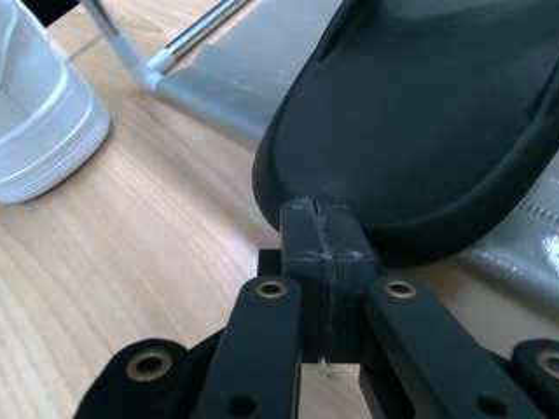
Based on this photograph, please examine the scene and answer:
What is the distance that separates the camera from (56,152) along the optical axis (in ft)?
0.63

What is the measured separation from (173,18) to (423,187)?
0.25m

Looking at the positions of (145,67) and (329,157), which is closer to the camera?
(329,157)

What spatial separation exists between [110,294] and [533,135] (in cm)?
16.5

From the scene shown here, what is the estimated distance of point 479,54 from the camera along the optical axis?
130 millimetres

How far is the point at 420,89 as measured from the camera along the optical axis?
131 mm

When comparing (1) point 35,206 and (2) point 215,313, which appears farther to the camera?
(1) point 35,206

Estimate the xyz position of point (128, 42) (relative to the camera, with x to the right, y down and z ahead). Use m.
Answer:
(-0.087, -0.096, 0.217)

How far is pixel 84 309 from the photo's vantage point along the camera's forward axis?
16.1cm

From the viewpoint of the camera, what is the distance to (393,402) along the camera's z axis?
0.06 meters

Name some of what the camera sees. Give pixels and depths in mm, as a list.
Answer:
- slipper (439,105): 125 mm

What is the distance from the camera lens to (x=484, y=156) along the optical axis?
4.35 inches

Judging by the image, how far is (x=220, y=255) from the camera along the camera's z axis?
15.8 cm

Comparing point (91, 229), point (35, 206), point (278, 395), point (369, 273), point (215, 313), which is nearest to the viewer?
point (278, 395)

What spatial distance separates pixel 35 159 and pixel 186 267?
100 mm

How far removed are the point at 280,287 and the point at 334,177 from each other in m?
0.04

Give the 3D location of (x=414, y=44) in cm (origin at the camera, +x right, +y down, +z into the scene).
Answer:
(5.1, -6.2, 14.2)

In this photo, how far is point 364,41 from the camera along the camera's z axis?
0.497 ft
